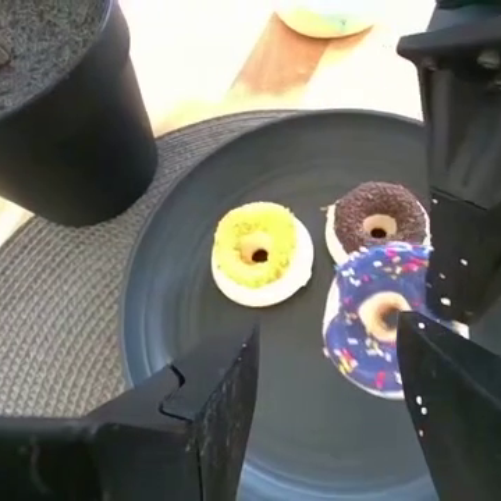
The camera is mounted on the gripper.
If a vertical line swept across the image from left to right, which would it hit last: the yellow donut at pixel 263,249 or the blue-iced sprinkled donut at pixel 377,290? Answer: The blue-iced sprinkled donut
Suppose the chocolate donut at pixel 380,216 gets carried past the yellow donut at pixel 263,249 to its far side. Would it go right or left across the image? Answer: Left
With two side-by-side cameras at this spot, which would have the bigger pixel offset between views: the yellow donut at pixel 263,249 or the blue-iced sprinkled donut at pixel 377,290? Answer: The blue-iced sprinkled donut
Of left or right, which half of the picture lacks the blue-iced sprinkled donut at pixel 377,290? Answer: Left
